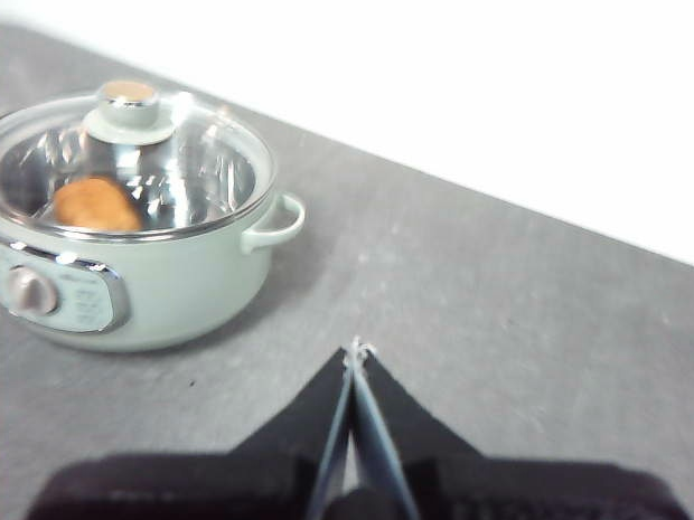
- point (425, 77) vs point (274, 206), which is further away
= point (425, 77)
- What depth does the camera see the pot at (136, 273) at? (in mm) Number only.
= 371
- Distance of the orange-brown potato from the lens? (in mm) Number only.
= 427
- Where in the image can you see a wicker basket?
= not in frame
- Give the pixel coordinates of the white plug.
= not in the image
